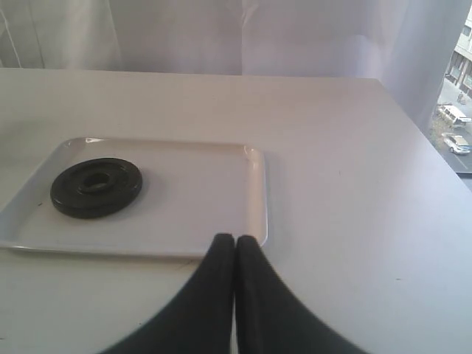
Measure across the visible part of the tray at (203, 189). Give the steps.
Actual span ≈ 23.7 cm
Edges: (19, 192), (265, 203)
Span in pixels = sqrt((265 - 19)^2 + (203 - 192)^2) = 246 px
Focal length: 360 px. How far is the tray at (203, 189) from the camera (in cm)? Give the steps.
Depth = focal length * actual span / span in pixels = 360 * 23.7 / 246 = 34.7 cm
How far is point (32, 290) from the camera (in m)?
0.263
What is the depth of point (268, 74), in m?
0.651
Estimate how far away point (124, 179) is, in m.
0.357
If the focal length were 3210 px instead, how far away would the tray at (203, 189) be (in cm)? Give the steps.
Depth = focal length * actual span / span in pixels = 3210 * 23.7 / 246 = 309.3 cm
